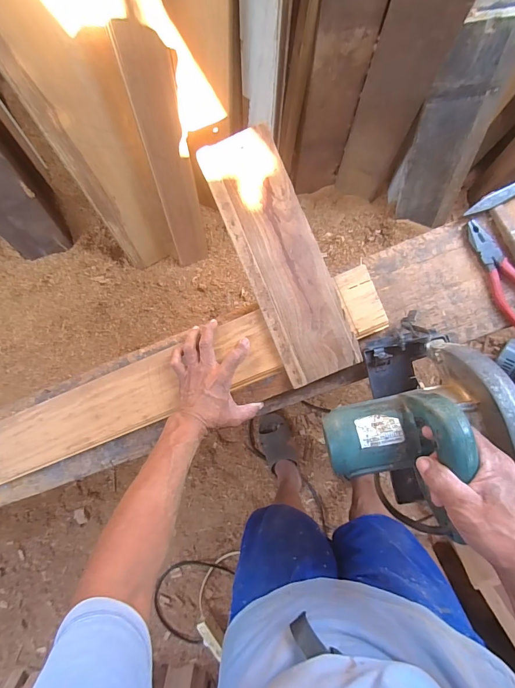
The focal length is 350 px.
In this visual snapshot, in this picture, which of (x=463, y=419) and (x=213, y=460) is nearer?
(x=463, y=419)

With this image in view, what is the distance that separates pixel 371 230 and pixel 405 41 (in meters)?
0.48

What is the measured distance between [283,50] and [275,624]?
87.7 centimetres

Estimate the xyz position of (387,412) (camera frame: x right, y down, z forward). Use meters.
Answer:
(0.160, 0.084, 0.433)

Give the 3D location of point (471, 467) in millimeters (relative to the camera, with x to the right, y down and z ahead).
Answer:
(207, 119, 340)

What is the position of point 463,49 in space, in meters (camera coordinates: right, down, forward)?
(0.351, -0.502, 0.601)

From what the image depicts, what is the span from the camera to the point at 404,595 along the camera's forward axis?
1.766ft

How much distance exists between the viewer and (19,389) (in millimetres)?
913

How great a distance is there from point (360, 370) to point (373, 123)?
0.55 meters

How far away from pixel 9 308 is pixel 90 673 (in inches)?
37.63

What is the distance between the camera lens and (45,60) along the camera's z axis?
53.6cm

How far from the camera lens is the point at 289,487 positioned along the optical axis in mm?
1043

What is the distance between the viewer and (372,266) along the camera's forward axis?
57.1 cm

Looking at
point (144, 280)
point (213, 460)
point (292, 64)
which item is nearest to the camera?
point (292, 64)

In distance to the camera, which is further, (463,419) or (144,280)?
(144,280)

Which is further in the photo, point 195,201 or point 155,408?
point 195,201

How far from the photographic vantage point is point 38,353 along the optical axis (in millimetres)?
940

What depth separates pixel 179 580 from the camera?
1.25 meters

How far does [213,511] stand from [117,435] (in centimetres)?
77.8

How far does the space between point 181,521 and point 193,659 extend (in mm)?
479

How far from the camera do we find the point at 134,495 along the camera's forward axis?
1.346ft

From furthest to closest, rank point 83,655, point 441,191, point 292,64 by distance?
point 441,191 → point 292,64 → point 83,655

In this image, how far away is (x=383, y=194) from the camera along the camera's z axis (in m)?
0.98
